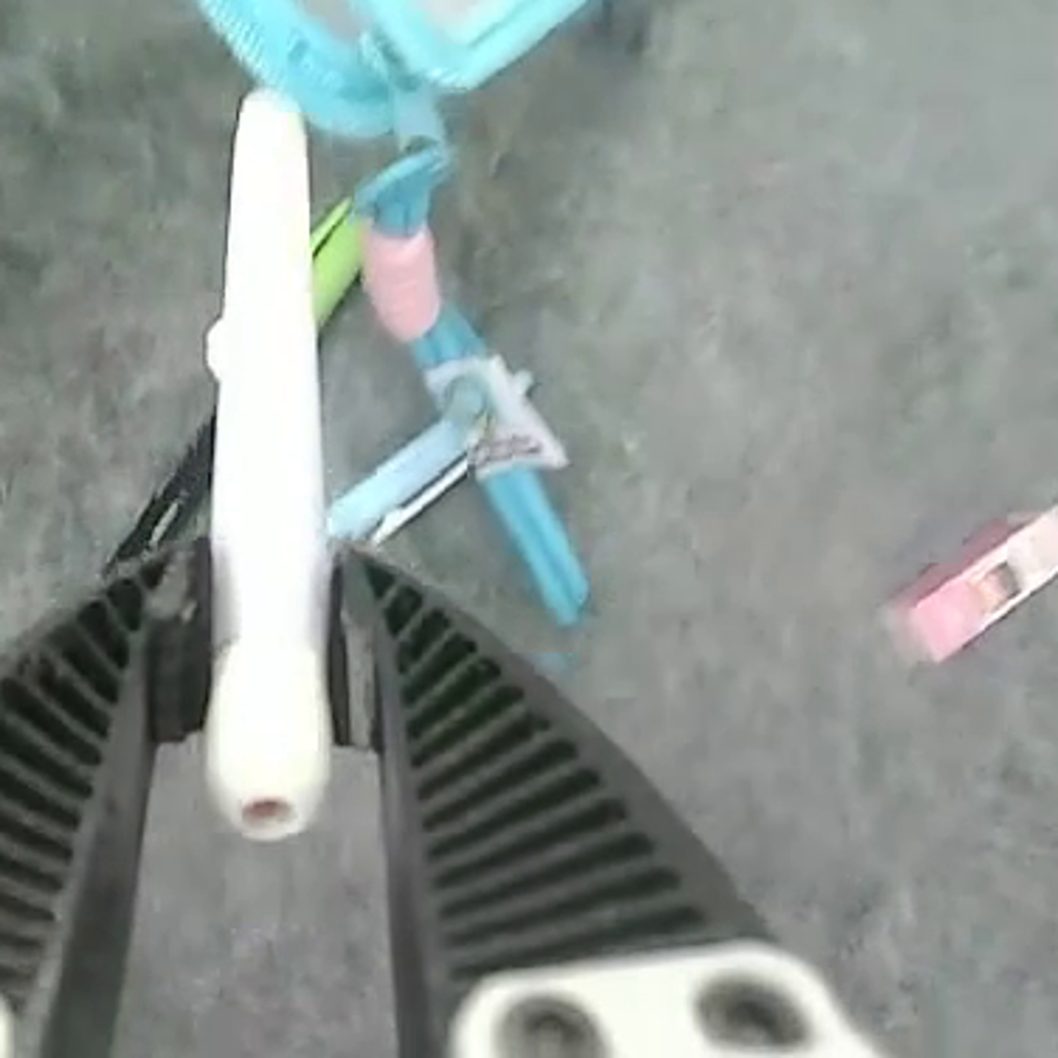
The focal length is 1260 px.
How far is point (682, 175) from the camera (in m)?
0.362
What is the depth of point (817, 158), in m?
0.377
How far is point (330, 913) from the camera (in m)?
0.299
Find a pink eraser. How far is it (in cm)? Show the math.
Location: (1022, 552)
Edge pixels: (965, 547), (1010, 608)
Size in pixels = sqrt((1010 - 965)**2 + (608 - 547)**2) = 76 px
Actual size ~ 2.1 cm
Depth = focal length * actual size / size in pixels = 1260 * 2.1 / 76 = 34.8 cm
